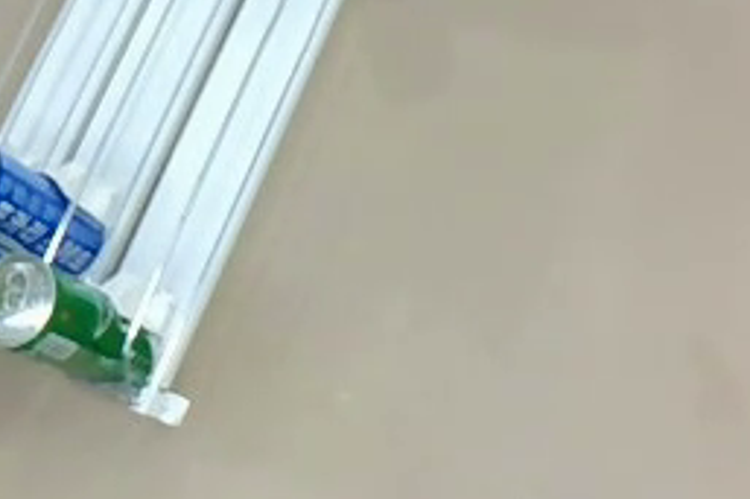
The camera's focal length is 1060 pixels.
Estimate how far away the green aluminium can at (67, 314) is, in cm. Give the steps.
Physical size ≈ 4.6 cm
Endpoints: (46, 358), (84, 282)
Size in pixels = sqrt((84 - 46)^2 + (358 - 282)^2) = 85 px
Depth = focal length * physical size / size in pixels = 1060 * 4.6 / 85 = 57.4 cm
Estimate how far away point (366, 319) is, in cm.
62.4
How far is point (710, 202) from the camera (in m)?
0.565
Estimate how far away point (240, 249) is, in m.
0.670
